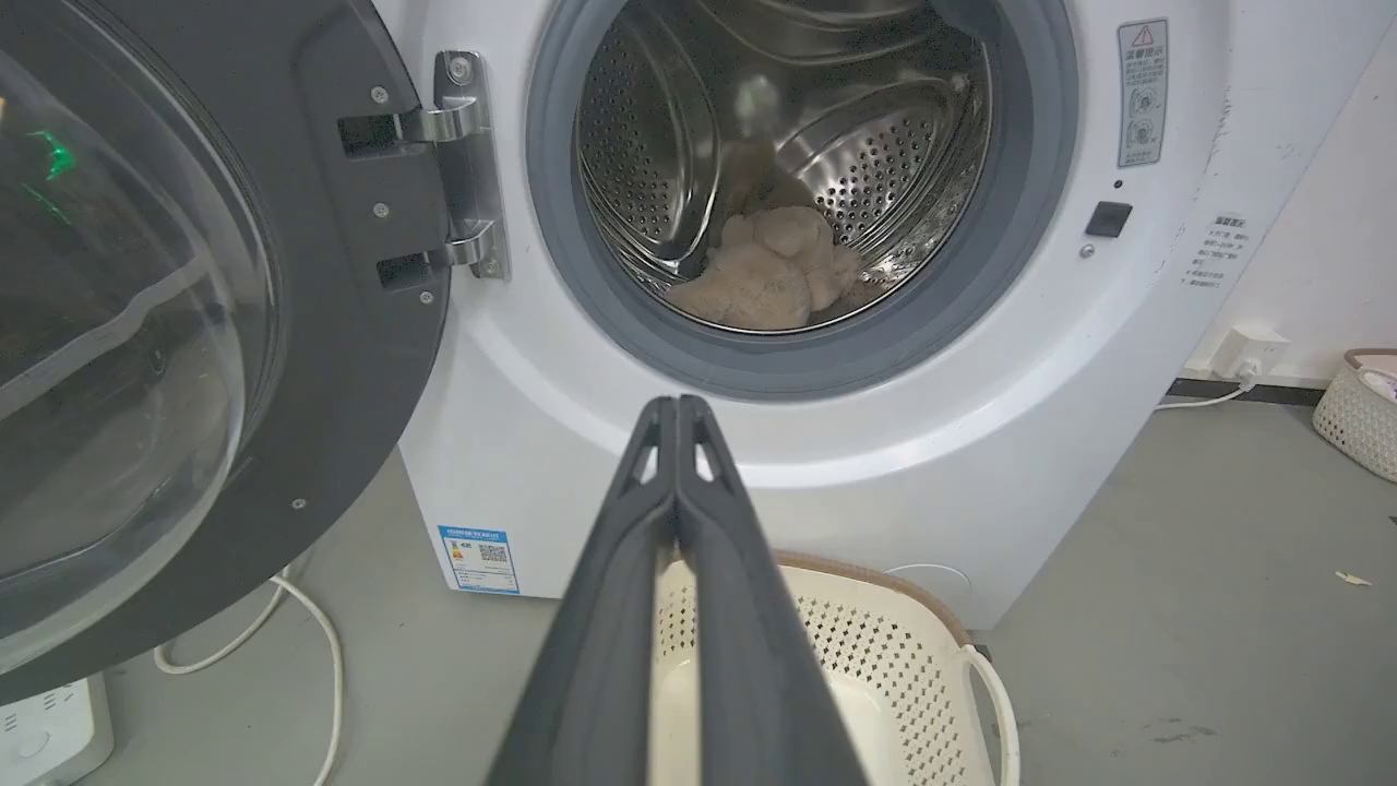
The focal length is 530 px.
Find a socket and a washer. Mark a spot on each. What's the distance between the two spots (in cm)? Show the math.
Socket: at (1253, 342), depth: about 91.4 cm
Washer: at (361, 222), depth: about 28.1 cm
Offset across the image: about 120.5 cm
Depth offset = 91.4 - 28.1 = 63.3 cm
Distance = sqrt(offset across the image^2 + depth offset^2) = sqrt(120.5^2 + 63.3^2) = 136.1 cm
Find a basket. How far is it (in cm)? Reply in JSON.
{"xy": [899, 658], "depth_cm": 50.6}
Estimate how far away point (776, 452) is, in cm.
46.2
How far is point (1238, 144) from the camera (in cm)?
28.6
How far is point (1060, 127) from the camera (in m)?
0.303
